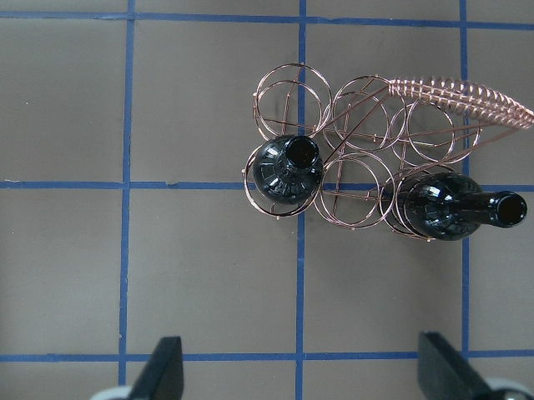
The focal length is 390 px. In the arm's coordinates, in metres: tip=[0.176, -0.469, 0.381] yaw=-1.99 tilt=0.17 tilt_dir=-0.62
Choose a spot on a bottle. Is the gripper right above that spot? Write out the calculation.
Bottle: at (288, 162)
Where the gripper would land: (269, 261)
Error right in the image ≈ 0.009 m
Error up in the image ≈ 0.096 m
Image right, in the arm's axes = (cos(yaw), sin(yaw)) = (cos(-1.99), sin(-1.99)) = (-0.407, -0.913)
Image up, in the arm's axes = (-sin(yaw), cos(yaw)) = (0.913, -0.407)
Move = error right × image right + error up × image up = 0.009 × (-0.407, -0.913) + 0.096 × (0.913, -0.407) = (0.084, -0.047) m
New position = tip + move = (0.176, -0.469) + (0.084, -0.047) = (0.260, -0.516) m
Distance to move = √(0.084² + (-0.047)²) = 0.096 m
Lined up (within 0.02 m)? 0.096 ≥ 0.02, so no
